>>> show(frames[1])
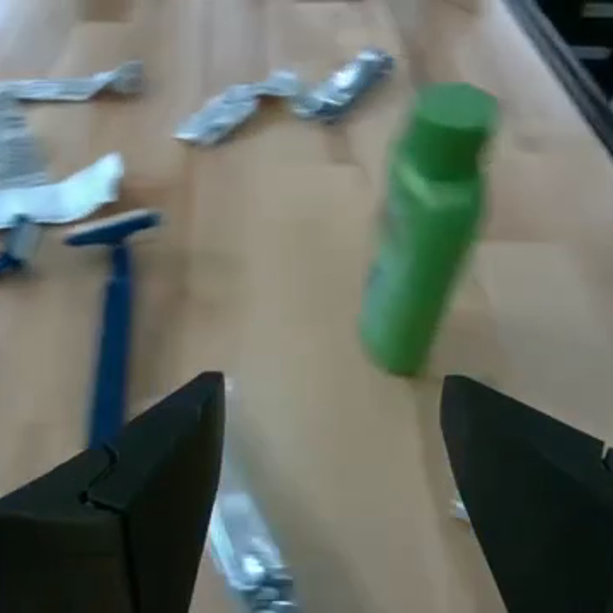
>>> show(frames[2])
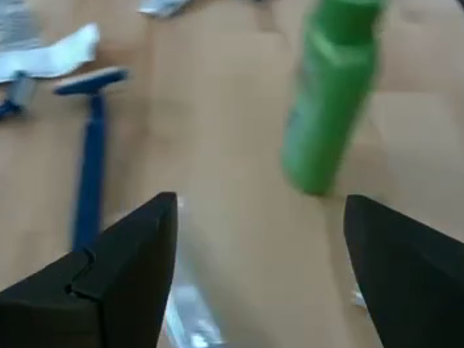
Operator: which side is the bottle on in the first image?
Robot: right
